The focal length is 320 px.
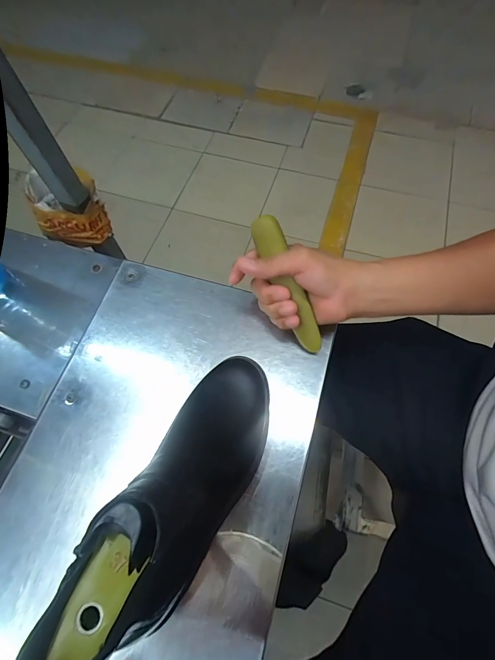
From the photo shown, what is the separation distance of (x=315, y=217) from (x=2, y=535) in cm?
161.9

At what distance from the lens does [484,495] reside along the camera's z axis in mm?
296

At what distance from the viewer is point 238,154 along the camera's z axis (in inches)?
61.38

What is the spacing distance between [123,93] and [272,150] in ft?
2.85

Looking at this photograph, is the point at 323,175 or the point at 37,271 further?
the point at 323,175

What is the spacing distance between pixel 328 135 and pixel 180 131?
75.0cm

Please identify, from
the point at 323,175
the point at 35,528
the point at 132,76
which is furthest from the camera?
the point at 132,76

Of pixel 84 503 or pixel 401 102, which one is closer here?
pixel 84 503

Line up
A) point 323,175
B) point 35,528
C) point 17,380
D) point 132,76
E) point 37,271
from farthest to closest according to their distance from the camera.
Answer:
1. point 132,76
2. point 323,175
3. point 37,271
4. point 17,380
5. point 35,528

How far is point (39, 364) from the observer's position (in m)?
0.39

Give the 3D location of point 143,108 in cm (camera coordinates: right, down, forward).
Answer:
(-54.7, -116.0, 168.5)

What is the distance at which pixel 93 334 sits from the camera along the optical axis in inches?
15.85

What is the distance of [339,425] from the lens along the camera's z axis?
1.538 ft

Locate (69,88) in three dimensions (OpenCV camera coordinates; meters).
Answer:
(-0.902, -1.225, 1.632)

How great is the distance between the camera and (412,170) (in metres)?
1.60

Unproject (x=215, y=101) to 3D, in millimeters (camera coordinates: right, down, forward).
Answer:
(-164, -1171, 1644)

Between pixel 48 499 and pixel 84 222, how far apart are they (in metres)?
0.36

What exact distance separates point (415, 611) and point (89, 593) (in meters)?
0.30

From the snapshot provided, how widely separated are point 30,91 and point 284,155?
4.238 feet

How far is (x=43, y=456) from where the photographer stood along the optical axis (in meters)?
0.35

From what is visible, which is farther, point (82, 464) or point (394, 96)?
point (394, 96)

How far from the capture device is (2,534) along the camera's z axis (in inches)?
12.70

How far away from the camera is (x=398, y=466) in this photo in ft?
1.41
